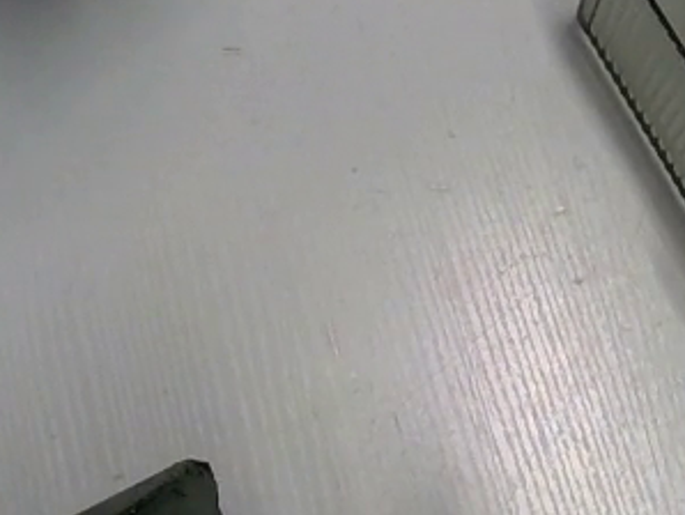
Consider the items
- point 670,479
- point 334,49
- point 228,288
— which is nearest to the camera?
point 670,479

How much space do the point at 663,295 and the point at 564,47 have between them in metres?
0.093

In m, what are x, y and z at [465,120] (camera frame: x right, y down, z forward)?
(0.042, -0.046, 0.311)

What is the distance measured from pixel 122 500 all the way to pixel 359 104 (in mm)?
211

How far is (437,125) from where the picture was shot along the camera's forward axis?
1.022 feet

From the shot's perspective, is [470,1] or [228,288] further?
[470,1]

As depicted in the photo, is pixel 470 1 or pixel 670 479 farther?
pixel 470 1

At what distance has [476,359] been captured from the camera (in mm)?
289

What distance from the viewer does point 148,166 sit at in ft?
1.029

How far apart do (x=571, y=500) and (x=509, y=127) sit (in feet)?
0.416

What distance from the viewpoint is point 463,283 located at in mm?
296

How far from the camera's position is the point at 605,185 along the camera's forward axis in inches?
11.89

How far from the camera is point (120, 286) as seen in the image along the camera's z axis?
303mm

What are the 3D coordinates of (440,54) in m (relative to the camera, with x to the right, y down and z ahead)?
(0.034, -0.069, 0.318)

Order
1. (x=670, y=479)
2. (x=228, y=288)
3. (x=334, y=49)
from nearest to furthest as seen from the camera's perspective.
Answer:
1. (x=670, y=479)
2. (x=228, y=288)
3. (x=334, y=49)

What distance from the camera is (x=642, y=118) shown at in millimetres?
301

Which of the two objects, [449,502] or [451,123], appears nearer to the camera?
[449,502]

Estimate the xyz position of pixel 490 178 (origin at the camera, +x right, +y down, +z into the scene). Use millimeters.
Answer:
(50, -27, 305)

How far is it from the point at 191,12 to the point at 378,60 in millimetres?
64

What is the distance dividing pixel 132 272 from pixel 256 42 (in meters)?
0.088

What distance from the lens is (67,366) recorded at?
0.298m

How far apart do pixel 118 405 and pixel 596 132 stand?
0.594 ft

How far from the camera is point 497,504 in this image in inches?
10.87
